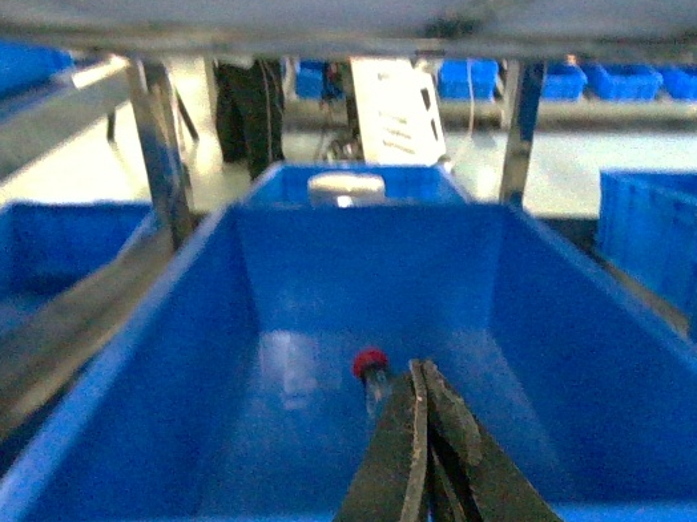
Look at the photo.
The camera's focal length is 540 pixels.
Am I right that the spot at pixel (677, 340) is closer to the camera than the spot at pixel (475, 465), or not? -> no
Am I right that the spot at pixel (3, 222) is closer to the camera than the spot at pixel (438, 513), or not? -> no
Am I right that the spot at pixel (350, 348) is closer to the camera than the spot at pixel (643, 275), or not? -> yes
From this vantage point, how far off is the spot at pixel (409, 179) (cm)? -> approximately 104.7 cm
Work out how far the spot at pixel (677, 340) is from the spot at pixel (350, 348). [cm] -> approximately 38.7 cm
If you measured straight from the spot at pixel (3, 222) to the spot at pixel (409, 179) with a ruler, what would you get (cm)? -> approximately 84.9 cm
Taking depth into account, what's the distance between the spot at pixel (643, 275) and the spot at pixel (438, 513) (cm)? -> approximately 93.8 cm
